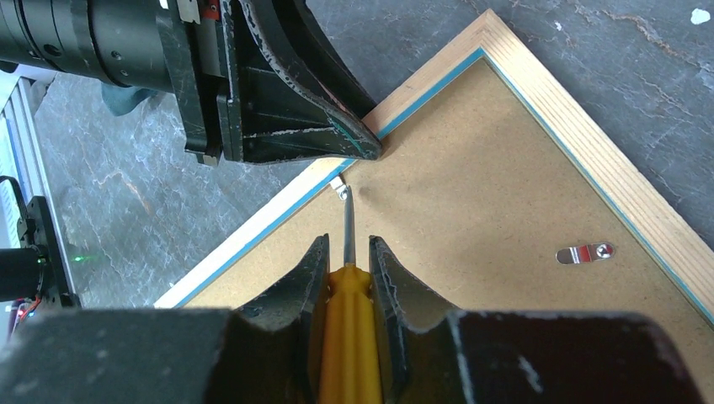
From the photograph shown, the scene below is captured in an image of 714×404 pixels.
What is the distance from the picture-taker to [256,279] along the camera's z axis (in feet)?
0.882

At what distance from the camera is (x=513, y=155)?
7.31 inches

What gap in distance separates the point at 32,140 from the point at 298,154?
530 millimetres

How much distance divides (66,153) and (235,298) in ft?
1.176

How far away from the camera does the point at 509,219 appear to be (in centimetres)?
18.4

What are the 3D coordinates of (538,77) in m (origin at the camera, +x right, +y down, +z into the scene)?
(0.088, -0.060, 0.173)

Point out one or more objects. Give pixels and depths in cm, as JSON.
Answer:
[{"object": "yellow-handled screwdriver", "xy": [347, 337], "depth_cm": 9.3}]

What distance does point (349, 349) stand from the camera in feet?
0.295

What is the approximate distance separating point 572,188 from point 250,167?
0.225 meters

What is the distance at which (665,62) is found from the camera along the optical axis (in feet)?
0.541

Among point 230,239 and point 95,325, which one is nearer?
point 95,325

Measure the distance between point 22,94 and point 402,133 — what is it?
2.088 ft

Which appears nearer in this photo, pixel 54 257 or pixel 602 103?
pixel 602 103

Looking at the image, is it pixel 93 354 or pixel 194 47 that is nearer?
pixel 93 354

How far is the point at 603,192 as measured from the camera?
159 mm

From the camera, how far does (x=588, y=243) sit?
6.57 inches

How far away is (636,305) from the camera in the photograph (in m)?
0.156

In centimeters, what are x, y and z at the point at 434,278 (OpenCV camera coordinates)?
(4.4, 4.2, 20.2)
